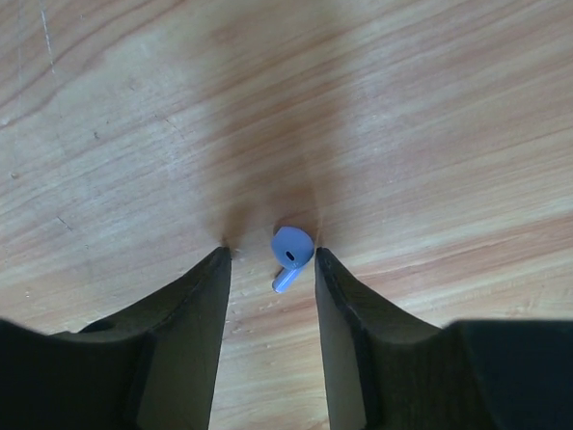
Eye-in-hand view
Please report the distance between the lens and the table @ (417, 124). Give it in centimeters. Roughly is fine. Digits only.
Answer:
12
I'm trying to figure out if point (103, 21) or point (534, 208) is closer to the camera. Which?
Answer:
point (103, 21)
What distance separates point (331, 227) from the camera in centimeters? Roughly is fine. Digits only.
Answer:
15
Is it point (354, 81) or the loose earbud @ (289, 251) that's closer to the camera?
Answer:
point (354, 81)
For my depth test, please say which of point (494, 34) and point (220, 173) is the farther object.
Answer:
point (220, 173)
